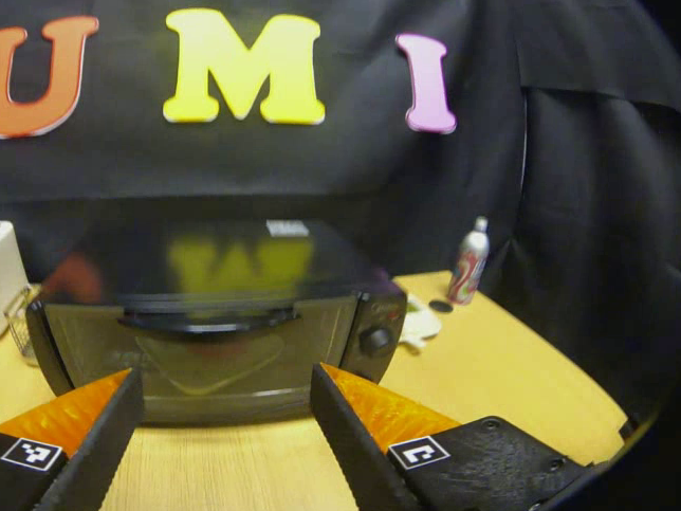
Give me the depth of pixel (347, 70). Answer in millimetres. Digits only. 624
How much farther off is pixel (129, 1) than pixel (0, 382)? Answer in millimetres. Digits only. 147
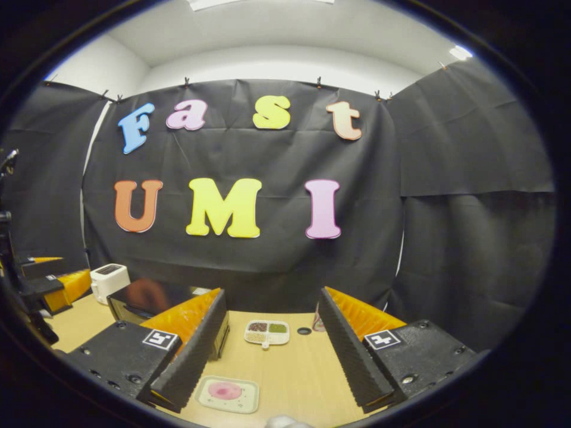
Give me the depth of pixel (329, 123). Answer in millimetres. Digits only. 914
